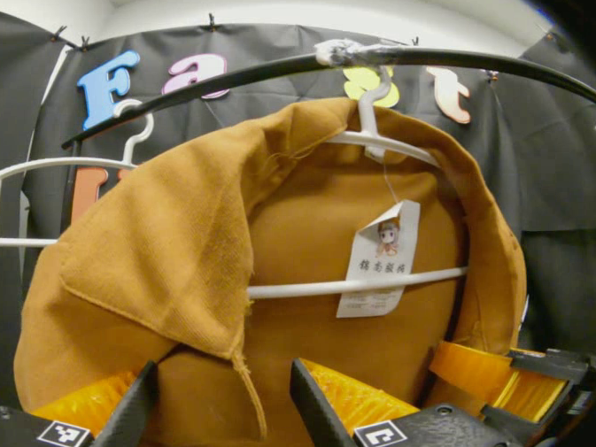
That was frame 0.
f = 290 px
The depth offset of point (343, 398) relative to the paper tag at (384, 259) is -2.2 in.
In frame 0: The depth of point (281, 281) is 5.2 in.
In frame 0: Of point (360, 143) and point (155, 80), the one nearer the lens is point (360, 143).
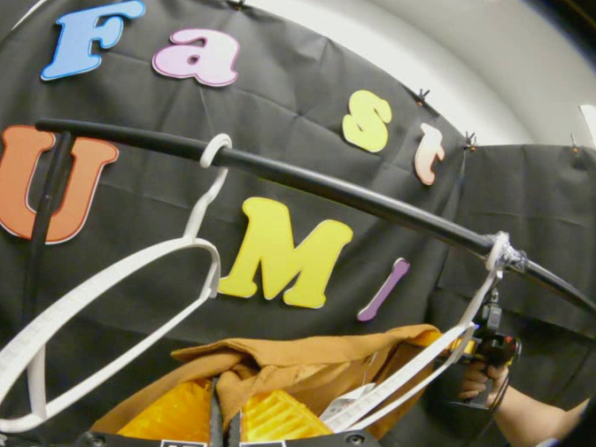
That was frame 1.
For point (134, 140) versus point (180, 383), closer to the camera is point (180, 383).
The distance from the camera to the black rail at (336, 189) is 7.4 in.
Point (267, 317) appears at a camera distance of 26.9 in.
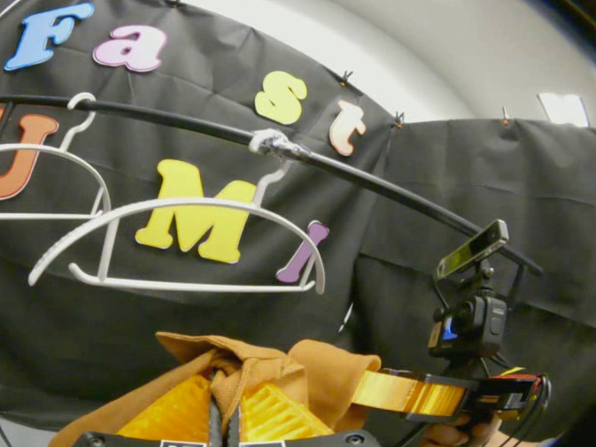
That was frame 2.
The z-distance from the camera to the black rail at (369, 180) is 11.0 in.
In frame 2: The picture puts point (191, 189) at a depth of 27.9 in.
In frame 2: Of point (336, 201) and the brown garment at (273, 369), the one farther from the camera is point (336, 201).
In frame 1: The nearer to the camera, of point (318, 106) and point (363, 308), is point (318, 106).
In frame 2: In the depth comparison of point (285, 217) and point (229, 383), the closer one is point (229, 383).
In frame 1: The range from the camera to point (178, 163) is 21.4 in.
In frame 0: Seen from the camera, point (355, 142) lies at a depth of 5.7 in.
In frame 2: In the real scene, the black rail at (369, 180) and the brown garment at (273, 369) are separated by 8.6 in, point to point.
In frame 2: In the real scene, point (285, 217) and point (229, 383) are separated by 30.7 in, point to point.
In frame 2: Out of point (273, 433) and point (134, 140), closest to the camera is point (273, 433).
